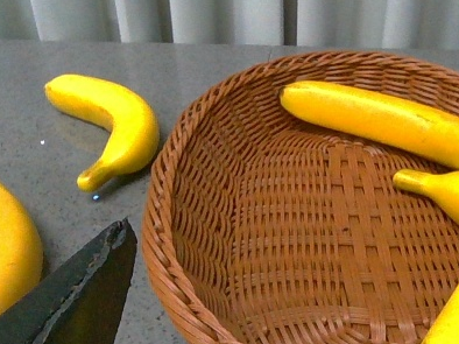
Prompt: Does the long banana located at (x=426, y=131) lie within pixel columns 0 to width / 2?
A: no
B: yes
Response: A

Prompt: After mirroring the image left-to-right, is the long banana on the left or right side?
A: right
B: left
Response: B

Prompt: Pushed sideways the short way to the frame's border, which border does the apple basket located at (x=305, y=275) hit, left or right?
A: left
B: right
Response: B

